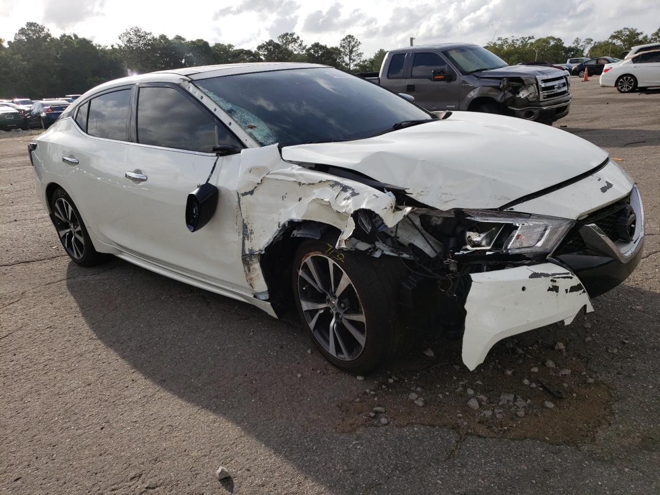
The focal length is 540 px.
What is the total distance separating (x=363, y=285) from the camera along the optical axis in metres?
2.66

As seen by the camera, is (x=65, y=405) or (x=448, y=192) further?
(x=65, y=405)

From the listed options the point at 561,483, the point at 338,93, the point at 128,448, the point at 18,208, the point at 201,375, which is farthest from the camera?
the point at 18,208

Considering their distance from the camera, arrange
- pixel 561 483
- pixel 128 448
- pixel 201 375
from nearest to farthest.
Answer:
pixel 561 483, pixel 128 448, pixel 201 375

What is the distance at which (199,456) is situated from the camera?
2598mm

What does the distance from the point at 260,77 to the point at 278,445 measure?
248 centimetres

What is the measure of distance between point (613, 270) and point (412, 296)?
984 mm

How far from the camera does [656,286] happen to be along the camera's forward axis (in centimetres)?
370

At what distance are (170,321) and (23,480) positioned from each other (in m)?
1.54

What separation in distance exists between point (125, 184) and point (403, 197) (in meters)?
2.29

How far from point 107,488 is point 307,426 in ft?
3.13

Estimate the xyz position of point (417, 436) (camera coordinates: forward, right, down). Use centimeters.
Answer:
(254, 41, 89)

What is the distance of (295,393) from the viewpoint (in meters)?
2.98

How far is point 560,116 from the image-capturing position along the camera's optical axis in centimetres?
1081

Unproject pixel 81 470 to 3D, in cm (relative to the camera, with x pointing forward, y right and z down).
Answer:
(260, -119, 107)

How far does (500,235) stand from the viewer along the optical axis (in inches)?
97.2

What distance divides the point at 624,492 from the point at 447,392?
92 cm

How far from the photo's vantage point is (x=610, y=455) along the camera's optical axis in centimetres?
230

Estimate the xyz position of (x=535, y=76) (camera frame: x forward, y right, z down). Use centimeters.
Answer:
(1000, 380, -316)

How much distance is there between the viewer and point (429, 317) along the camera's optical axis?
2660 mm

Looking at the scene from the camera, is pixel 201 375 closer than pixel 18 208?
Yes

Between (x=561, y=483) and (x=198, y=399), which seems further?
(x=198, y=399)

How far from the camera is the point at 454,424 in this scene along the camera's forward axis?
260 centimetres
